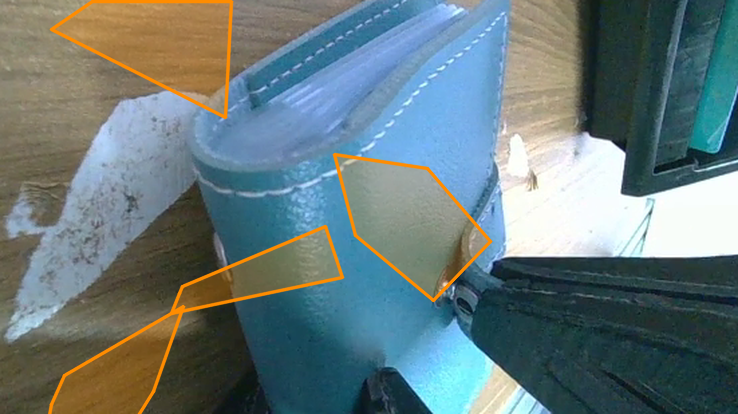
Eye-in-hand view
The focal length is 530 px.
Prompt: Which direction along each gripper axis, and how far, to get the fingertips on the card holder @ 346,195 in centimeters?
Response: 0.3 right, then 4.8 up, then 1.7 back

